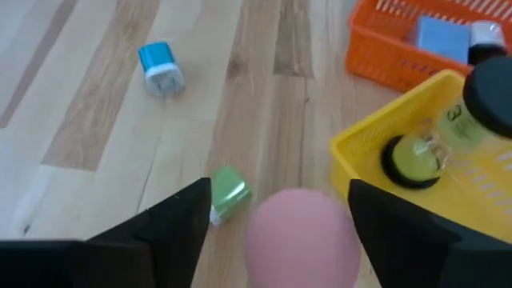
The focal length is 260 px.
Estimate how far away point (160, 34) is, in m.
0.27
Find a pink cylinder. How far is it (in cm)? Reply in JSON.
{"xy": [302, 249], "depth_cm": 8.7}
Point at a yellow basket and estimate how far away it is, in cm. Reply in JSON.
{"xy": [470, 195], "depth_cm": 20.2}
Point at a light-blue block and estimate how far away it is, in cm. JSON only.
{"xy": [440, 36], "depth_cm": 23.1}
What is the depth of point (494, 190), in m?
0.19
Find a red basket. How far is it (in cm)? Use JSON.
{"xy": [385, 59], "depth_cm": 21.3}
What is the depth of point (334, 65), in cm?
25.4
